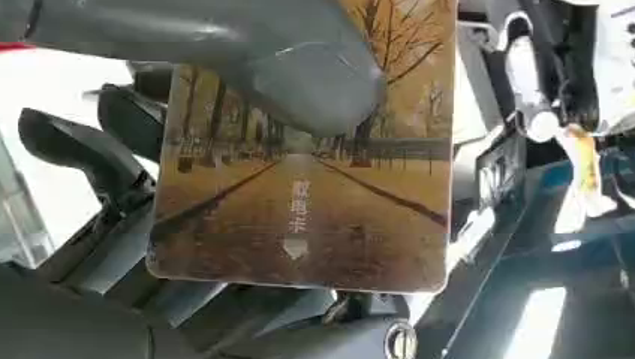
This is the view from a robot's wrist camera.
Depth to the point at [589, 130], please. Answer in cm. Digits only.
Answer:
186.1
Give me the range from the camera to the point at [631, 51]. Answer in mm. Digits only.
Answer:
1768
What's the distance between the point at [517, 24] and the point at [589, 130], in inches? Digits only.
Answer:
14.9
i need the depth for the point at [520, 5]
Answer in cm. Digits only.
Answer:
183.0
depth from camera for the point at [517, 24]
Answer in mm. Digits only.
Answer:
1838
